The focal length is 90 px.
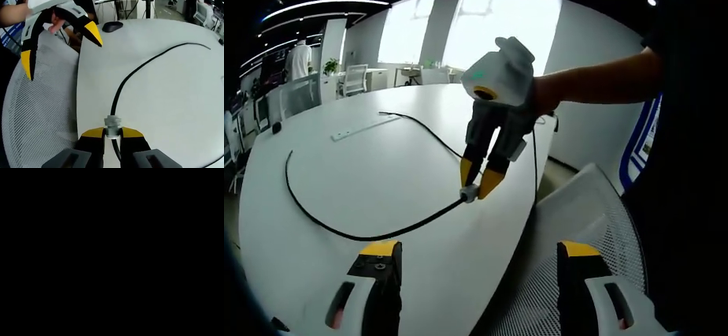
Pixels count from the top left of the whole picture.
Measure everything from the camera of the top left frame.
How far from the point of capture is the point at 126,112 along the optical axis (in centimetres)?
20.3

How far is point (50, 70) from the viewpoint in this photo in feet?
0.738

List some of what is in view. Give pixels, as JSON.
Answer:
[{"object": "mesh chair", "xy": [40, 110]}, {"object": "cable gland", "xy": [113, 125]}]

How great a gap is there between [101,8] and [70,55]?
1550 millimetres

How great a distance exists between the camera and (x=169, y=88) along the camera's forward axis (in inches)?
8.34

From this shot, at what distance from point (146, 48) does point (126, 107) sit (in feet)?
0.698

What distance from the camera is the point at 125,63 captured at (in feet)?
0.879

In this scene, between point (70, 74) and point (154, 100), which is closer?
point (154, 100)

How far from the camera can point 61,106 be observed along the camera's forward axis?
22.5 centimetres

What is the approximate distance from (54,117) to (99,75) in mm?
173

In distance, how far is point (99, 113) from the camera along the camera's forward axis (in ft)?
0.692

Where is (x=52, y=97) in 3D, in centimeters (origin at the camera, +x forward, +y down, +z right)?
(21.3, 3.8, -16.0)

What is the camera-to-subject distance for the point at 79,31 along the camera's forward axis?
14.4cm

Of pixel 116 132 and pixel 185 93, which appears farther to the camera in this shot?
pixel 185 93

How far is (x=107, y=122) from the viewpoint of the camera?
110mm

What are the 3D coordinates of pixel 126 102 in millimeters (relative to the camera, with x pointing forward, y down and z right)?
(214, 45, 33)

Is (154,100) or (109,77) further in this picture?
(109,77)

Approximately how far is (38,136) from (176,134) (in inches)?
12.39
